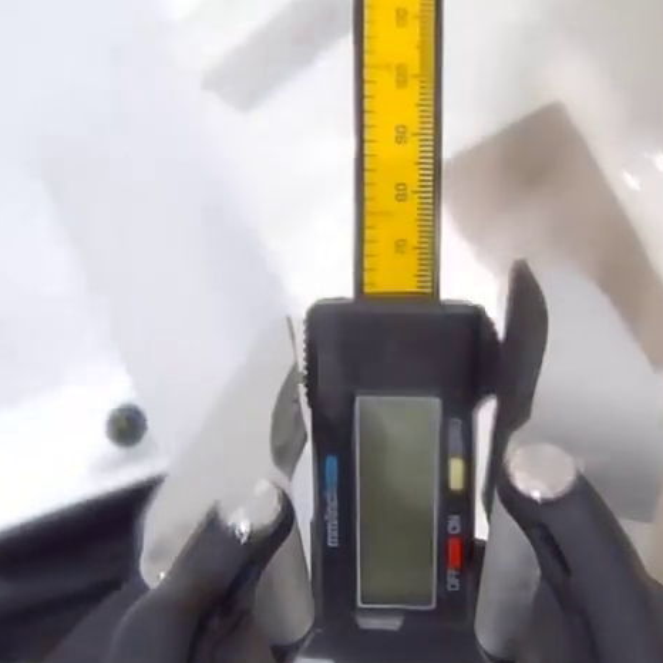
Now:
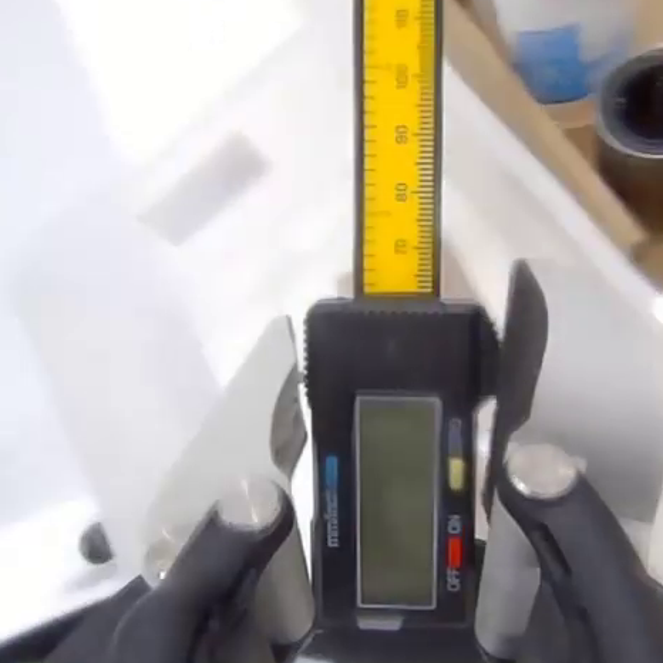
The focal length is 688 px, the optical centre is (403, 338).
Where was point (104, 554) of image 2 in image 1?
[137, 436]
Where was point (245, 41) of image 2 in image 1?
out of view
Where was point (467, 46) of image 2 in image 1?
out of view
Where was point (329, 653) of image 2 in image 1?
on the gripper
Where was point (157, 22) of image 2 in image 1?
out of view
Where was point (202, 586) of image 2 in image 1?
on the gripper
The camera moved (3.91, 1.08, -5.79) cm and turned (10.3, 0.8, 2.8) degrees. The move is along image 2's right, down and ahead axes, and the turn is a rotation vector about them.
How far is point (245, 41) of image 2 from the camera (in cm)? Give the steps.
Match in image 1: out of view, so can't triangulate
Estimated depth ~ 41.7 cm
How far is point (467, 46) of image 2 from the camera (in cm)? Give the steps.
Match in image 1: out of view, so can't triangulate
Estimated depth ~ 27.7 cm
